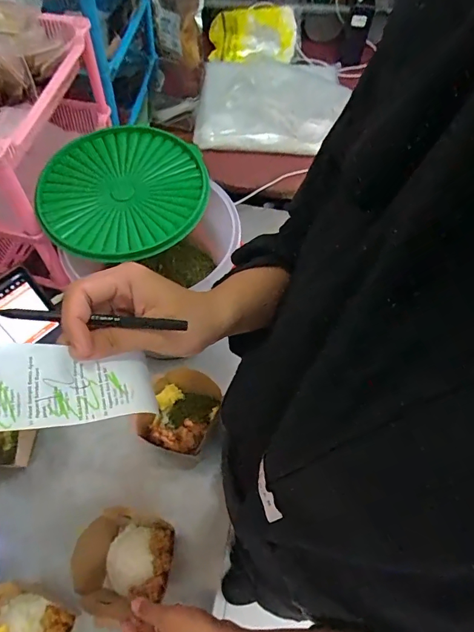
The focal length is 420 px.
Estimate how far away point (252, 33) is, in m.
1.046
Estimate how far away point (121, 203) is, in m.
0.601
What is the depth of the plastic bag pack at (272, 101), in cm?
97.6
